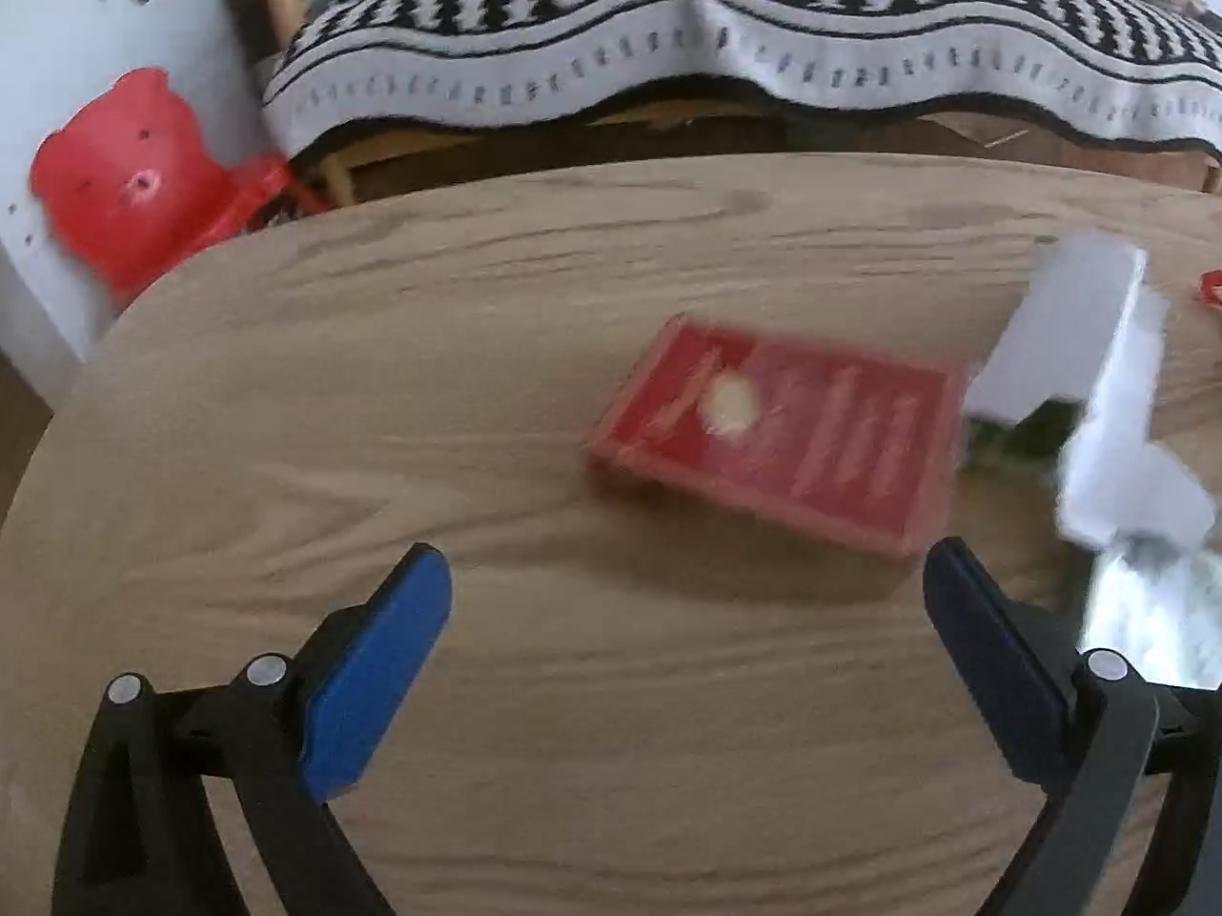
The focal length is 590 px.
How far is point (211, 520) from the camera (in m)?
0.16
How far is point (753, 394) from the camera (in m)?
0.16
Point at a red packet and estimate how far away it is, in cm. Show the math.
Location: (829, 439)
Edge pixels: (611, 405), (956, 465)
Apparent size = sqrt((956 - 611)^2 + (465 - 405)^2) = 350 px
Real size: about 9.4 cm
Distance from the camera = focal length * real size / apparent size = 590 * 9.4 / 350 = 15.8 cm
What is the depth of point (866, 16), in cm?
57.2
